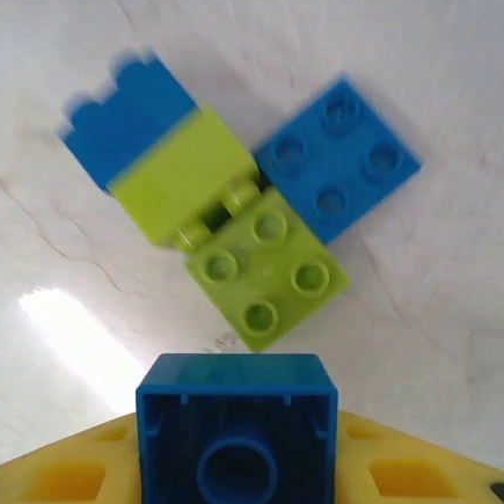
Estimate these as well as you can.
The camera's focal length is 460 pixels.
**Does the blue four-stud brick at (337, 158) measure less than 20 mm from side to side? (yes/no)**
No.

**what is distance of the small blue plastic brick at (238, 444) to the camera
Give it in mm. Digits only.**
74

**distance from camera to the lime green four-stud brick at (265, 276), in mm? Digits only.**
112

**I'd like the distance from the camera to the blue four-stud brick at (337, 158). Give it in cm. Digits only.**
11.4

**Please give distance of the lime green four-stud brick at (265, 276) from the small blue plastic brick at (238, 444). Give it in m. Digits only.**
0.047

